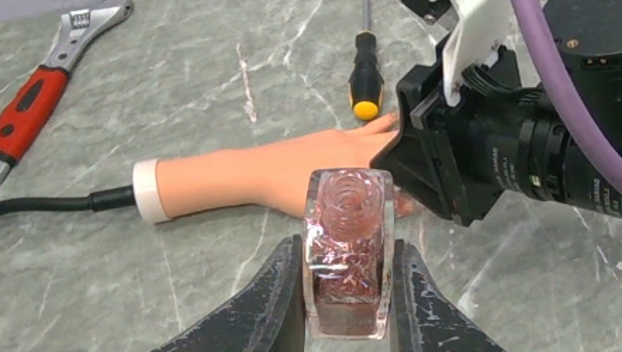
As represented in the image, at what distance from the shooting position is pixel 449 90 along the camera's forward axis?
30.3 centimetres

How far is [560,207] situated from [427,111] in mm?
215

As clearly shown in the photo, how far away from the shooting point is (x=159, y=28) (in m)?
0.639

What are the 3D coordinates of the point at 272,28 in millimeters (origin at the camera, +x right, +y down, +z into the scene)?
(-37, -148, 621)

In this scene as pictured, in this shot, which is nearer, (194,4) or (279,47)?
(279,47)

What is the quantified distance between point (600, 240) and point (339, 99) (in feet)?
0.832

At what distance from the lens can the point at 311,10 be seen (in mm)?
630

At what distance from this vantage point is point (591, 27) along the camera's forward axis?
0.224 metres

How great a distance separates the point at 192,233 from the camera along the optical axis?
0.491m

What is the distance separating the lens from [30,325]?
0.463 metres

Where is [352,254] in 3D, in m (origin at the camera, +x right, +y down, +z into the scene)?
(0.009, 0.017, 0.133)

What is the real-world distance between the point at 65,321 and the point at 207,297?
0.339ft

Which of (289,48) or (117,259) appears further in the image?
(289,48)

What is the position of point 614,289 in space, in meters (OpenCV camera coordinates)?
(0.221, 0.082, 0.418)

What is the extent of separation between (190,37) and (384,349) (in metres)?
0.374

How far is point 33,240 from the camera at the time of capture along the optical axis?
1.658 ft

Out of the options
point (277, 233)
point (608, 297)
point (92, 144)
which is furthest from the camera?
point (92, 144)

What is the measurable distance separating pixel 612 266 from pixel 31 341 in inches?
16.76

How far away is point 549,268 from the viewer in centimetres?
43.4

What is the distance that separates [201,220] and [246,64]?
174 millimetres

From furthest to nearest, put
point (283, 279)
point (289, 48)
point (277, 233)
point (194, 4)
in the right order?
1. point (194, 4)
2. point (289, 48)
3. point (277, 233)
4. point (283, 279)

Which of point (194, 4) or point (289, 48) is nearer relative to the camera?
point (289, 48)

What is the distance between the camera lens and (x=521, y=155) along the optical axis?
0.968 feet
